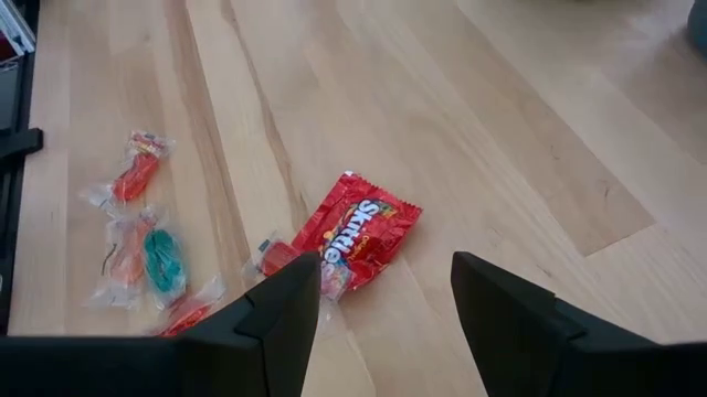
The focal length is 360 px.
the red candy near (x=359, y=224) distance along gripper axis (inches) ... 4.3
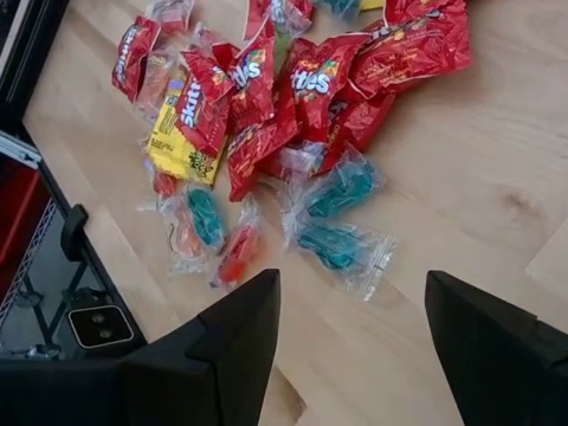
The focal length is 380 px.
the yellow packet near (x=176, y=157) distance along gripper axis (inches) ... 8.6
